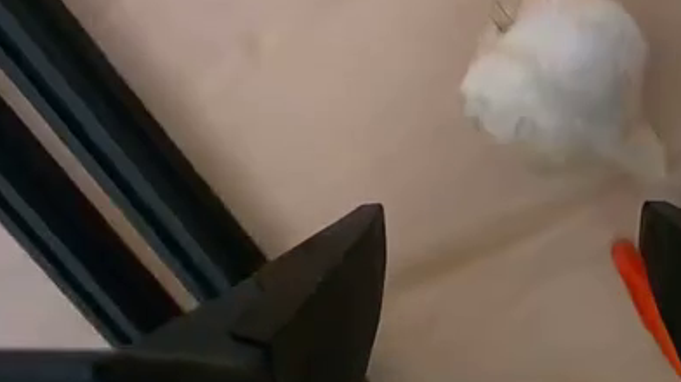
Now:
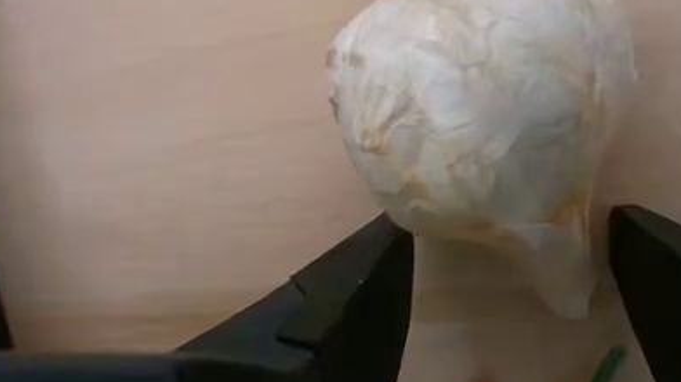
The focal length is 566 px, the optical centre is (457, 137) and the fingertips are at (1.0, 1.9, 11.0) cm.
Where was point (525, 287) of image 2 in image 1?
[620, 174]
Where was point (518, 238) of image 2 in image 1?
[608, 157]
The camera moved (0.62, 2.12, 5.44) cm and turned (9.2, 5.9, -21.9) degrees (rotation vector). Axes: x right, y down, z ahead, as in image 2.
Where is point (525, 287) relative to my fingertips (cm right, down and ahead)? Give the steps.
Match in image 1: (620, 174)
Lens distortion: small
Corrected for the turn = (620, 174) rotated by (-9.2, -5.9, 21.9) degrees = (521, 311)
Parallax in y = 311 - 287 = 24 px
Pixels from centre = 311 - 137 = 174 px
Depth = (focal length × move down - pixels from centre × move ahead) / parallax = (566 × 2.12 - 174 × 5.44) / 24 = (1199.92 - 946.56) / 24 = 253.36 / 24 = 10.6 cm
Right of the camera = (x - centre x) × depth / focal length = (525 - 457) × 10.6 / 566 = 1.3 cm
Down from the camera = (y - centre y) × depth / focal length = (287 - 137) × 10.6 / 566 = 2.8 cm
From the fingertips = (right, down, depth) - fingertips = (1.3, 2.8, 10.6) - (1.0, 1.9, 11.0) = (0.3, 0.9, -0.4) cm
Would the fingertips close on that exact spot? yes
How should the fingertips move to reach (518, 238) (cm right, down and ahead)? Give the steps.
Match in image 1: (608, 157)
Lens distortion: small
Corrected for the turn = (608, 157) rotated by (-9.2, -5.9, 21.9) degrees = (516, 291)
Parallax in y = 291 - 238 = 53 px
Pixels from centre = 291 - 137 = 154 px
Depth = (focal length × move down - pixels from centre × move ahead) / parallax = (566 × 2.12 - 154 × 5.44) / 53 = (1199.92 - 837.76) / 53 = 362.16 / 53 = 6.8 cm
Right of the camera = (x - centre x) × depth / focal length = (518 - 457) × 6.8 / 566 = 0.7 cm
Down from the camera = (y - centre y) × depth / focal length = (238 - 137) × 6.8 / 566 = 1.2 cm
From the fingertips = (right, down, depth) - fingertips = (0.7, 1.2, 6.8) - (1.0, 1.9, 11.0) = (-0.3, -0.7, -4.2) cm
Would the fingertips close on that exact spot? no
